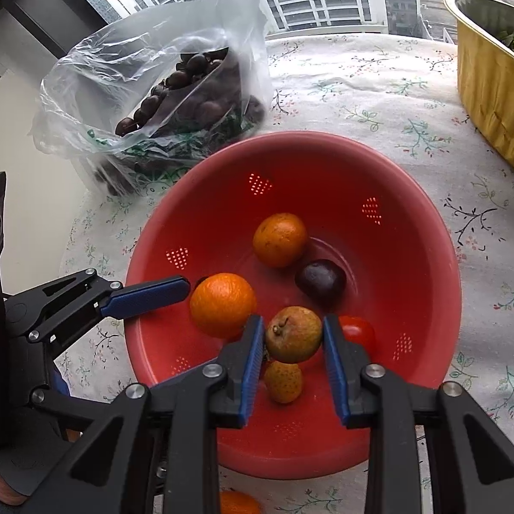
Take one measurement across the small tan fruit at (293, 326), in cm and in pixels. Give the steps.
True size ≈ 2.6 cm
Edges: (293, 306), (293, 363)
Size in pixels = 363 - 306 = 57 px
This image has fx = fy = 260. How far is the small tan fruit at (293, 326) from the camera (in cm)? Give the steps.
Depth = focal length * true size / size in pixels = 260 * 2.6 / 57 = 11.9 cm
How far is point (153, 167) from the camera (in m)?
0.222
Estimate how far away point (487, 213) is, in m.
0.152
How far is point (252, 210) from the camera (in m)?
0.188
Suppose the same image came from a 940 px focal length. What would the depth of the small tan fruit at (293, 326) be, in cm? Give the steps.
Depth = focal length * true size / size in pixels = 940 * 2.6 / 57 = 42.9 cm
